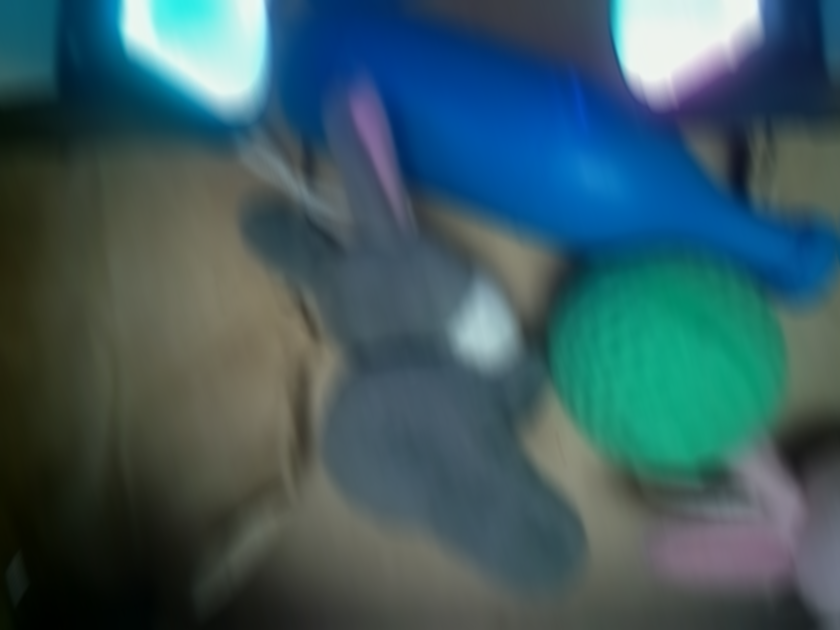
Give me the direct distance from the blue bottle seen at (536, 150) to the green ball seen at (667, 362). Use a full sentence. The direct distance between the blue bottle seen at (536, 150) and the green ball seen at (667, 362) works out to 41mm.
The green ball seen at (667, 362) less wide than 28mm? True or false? False
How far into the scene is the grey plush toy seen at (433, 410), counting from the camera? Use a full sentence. The distance between the camera and the grey plush toy seen at (433, 410) comes out to 83mm.
